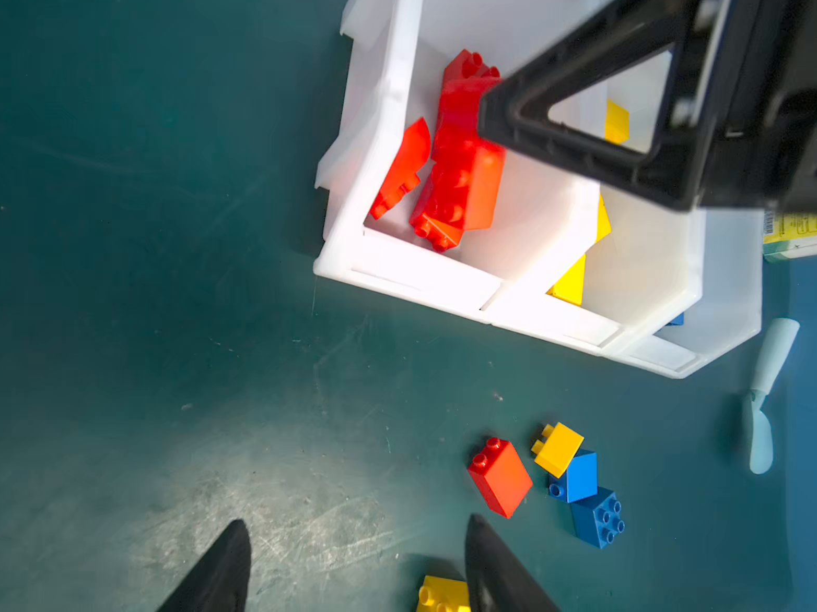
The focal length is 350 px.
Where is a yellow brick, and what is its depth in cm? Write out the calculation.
Position in the image: (556, 452)
Edge pixels: (543, 467), (568, 427)
Span in pixels = √((568 − 543)² + (467 − 427)²) = 47 px
True span ≈ 3.5 cm
Depth = focal length × true span / span in pixels = 350 × 3.5 / 47 = 26.1 cm
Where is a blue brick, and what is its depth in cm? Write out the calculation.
Position in the image: (597, 519)
Edge pixels: (575, 532), (620, 506)
Span in pixels = √((620 − 575)² + (532 − 506)²) = 52 px
True span ≈ 4.2 cm
Depth = focal length × true span / span in pixels = 350 × 4.2 / 52 = 28.3 cm
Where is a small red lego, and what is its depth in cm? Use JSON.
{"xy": [496, 469], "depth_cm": 23.4}
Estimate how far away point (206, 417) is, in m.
0.169
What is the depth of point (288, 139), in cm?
19.2
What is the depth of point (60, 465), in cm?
14.4
